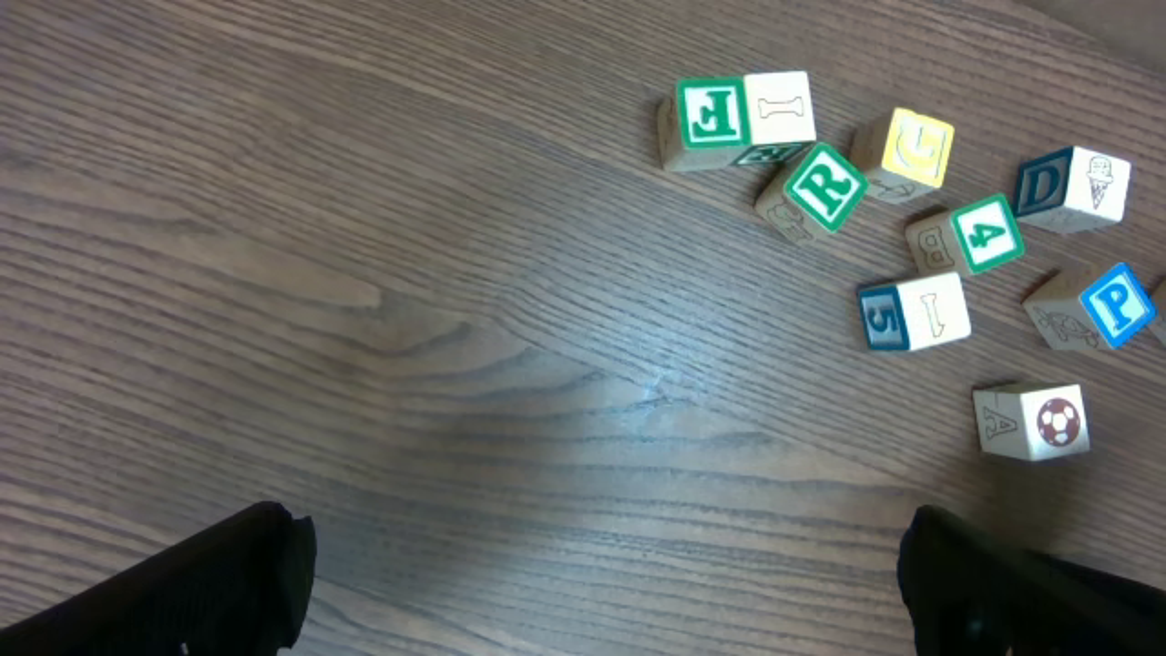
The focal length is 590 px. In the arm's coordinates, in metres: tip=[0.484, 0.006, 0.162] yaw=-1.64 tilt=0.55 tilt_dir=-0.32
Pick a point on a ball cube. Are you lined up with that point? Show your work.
Ball cube: pixel (1030, 412)
Spot straight below the gripper: (526, 433)
Error right in the image ≈ 0.219 m
Error up in the image ≈ 0.011 m
Image right, in the arm's axes = (cos(yaw), sin(yaw)) = (cos(-1.64), sin(-1.64)) = (-0.069, -0.998)
Image up, in the arm's axes = (-sin(yaw), cos(yaw)) = (0.998, -0.069)
Move = error right × image right + error up × image up = 0.219 × (-0.069, -0.998) + 0.011 × (0.998, -0.069) = (-0.004, -0.219) m
Target = tip + move = (0.484, 0.006) + (-0.004, -0.219) = (0.480, -0.213) m
Distance to move = √((-0.004)² + (-0.219)²) = 0.219 m
Lined up (within 0.02 m)? 0.219 ≥ 0.02, so no
